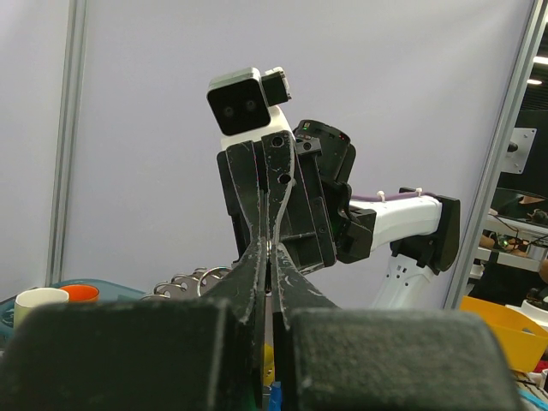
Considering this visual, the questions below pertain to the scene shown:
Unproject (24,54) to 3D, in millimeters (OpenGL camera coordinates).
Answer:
(-535, 329, -705)

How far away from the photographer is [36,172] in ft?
2.621

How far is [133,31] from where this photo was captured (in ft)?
2.675

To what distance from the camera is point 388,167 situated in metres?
0.806

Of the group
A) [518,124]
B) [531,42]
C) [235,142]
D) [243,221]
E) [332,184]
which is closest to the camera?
[243,221]

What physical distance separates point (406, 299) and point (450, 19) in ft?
2.119

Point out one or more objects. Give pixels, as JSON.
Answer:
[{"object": "keyring", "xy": [193, 281]}]

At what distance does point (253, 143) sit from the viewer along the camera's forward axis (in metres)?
0.245

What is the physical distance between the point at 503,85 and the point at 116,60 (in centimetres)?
93.1

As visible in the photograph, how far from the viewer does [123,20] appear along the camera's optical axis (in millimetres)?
815

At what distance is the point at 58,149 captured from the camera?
848 mm

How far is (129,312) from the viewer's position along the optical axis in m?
0.035

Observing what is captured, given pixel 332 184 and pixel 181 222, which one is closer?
pixel 332 184

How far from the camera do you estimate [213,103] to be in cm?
25.8

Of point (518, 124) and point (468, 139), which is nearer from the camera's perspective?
point (468, 139)

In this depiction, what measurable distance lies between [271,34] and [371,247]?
621 millimetres

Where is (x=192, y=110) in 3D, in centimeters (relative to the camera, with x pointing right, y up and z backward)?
(-20.6, 24.5, -82.6)

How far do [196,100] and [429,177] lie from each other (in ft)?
1.961
